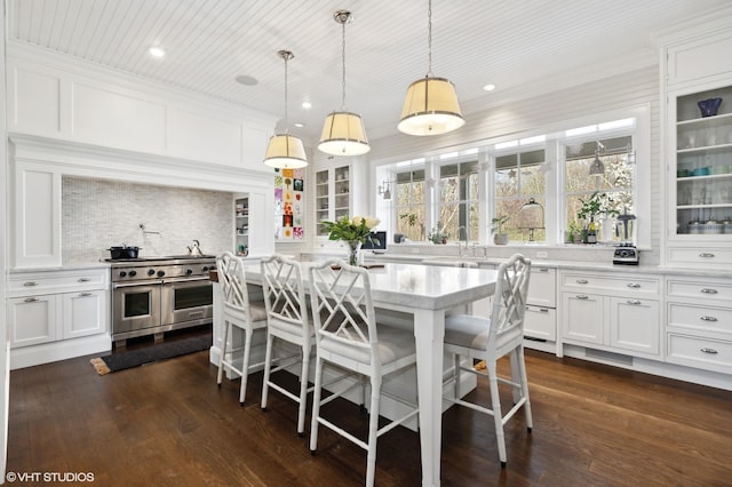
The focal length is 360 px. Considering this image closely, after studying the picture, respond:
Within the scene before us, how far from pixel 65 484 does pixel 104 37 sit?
11.3 feet

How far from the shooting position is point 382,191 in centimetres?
596

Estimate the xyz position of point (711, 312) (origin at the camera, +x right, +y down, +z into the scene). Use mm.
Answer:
(2713, 543, 2822)

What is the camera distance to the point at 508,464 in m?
1.87

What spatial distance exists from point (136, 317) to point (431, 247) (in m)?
3.78

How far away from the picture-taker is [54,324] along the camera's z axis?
3398 mm

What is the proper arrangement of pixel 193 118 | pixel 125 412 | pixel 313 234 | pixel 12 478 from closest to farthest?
pixel 12 478
pixel 125 412
pixel 193 118
pixel 313 234

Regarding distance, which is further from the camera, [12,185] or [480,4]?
[12,185]

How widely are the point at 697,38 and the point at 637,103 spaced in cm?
66

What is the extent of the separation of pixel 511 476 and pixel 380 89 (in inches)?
159

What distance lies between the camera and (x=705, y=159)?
3.08 m

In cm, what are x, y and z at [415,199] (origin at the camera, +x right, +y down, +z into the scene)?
(79, -70, 573)

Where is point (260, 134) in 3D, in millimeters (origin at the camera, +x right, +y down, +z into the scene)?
(-1503, -1552, 5113)

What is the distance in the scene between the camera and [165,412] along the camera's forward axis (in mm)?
2430

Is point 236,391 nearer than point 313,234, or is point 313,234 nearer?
point 236,391

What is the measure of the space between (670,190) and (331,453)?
136 inches

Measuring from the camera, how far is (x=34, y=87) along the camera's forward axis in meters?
3.33

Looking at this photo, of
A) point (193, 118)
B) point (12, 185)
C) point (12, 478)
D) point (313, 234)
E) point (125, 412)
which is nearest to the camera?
point (12, 478)

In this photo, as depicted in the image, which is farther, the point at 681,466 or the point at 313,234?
the point at 313,234

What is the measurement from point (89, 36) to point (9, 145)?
4.06ft

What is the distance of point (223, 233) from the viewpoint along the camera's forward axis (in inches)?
212

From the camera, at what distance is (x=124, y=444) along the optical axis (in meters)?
2.06

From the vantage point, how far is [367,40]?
326 cm
